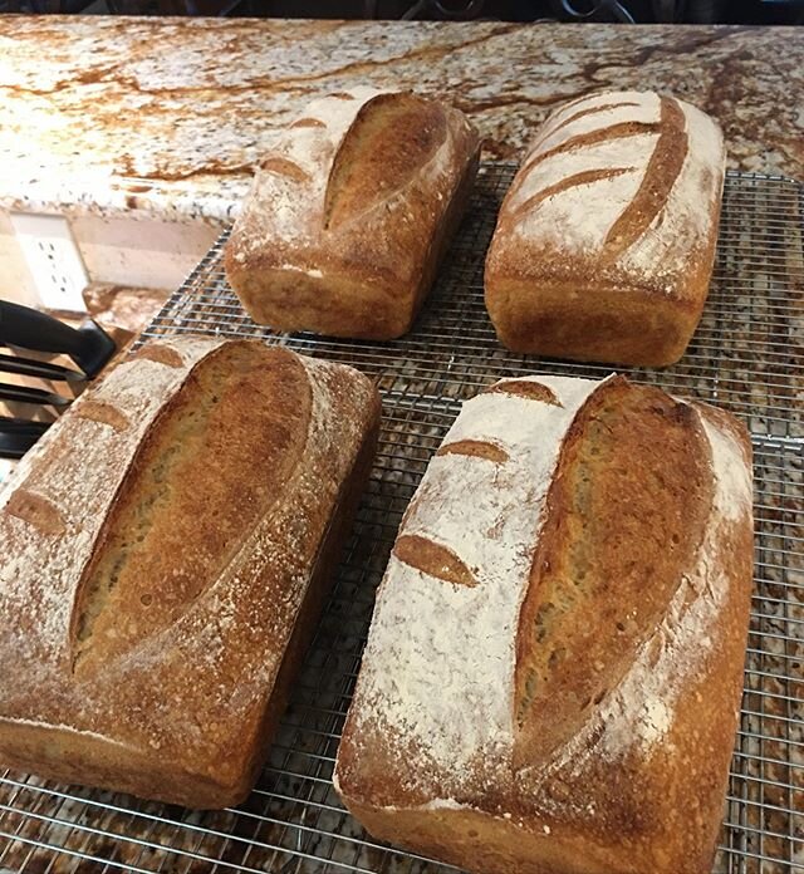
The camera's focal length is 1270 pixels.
**Question:** From the camera, how far is the spot at pixel (x=152, y=157)? Report lengths in m. A rough figure will do.
**Answer:** 1.16 m

**Question:** At what distance from the camera does the white electrical outlet seen at (x=52, y=260) appear? Report lengths in m. A rough figure will do.
**Answer:** 1.21 m

**Question:** how far apart the white electrical outlet seen at (x=52, y=260) and the spot at pixel (x=152, y=157)
Report lengths in m. A rough figure will do.
**Answer:** 0.15 m

**Question:** Estimate, in the real 3D scene, the distance from the spot at pixel (x=670, y=373) to the spot at pixel (x=109, y=448). Report lengths in m. A rough figure will do.
**Answer:** 0.39 m

**Question:** distance from camera to the spot at pixel (x=163, y=126)? Report lengths in m. A rough figure will do.
**Answer:** 1.22 m

**Question:** Give me the depth of the spot at pixel (x=109, y=448). Report lengths in m. A rough figure will do.
**Answer:** 0.74 m

**Question:** Taking 0.65 m as the threshold, is the spot at pixel (x=670, y=373) beyond it from the camera? (yes/no)
**Answer:** yes

